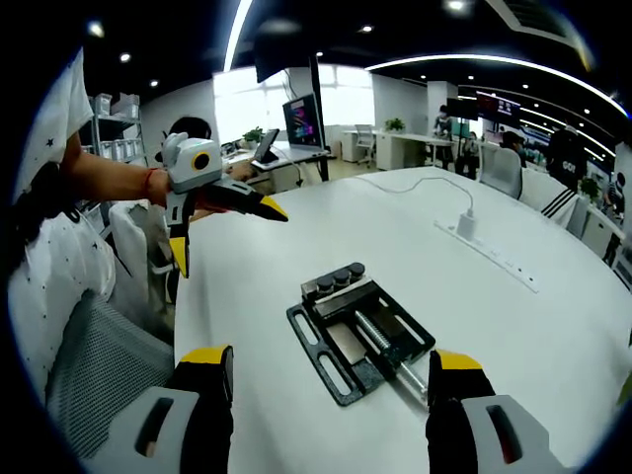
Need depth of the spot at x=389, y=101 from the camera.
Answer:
about 4.2 metres
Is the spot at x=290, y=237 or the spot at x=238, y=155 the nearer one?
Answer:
the spot at x=290, y=237
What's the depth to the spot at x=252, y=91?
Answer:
about 3.1 metres
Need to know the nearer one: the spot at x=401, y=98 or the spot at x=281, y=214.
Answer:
the spot at x=281, y=214
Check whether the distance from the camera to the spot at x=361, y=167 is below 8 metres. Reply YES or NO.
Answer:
YES
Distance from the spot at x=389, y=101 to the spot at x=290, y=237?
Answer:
about 5.7 metres
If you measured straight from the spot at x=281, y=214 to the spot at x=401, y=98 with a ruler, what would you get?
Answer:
about 6.1 metres
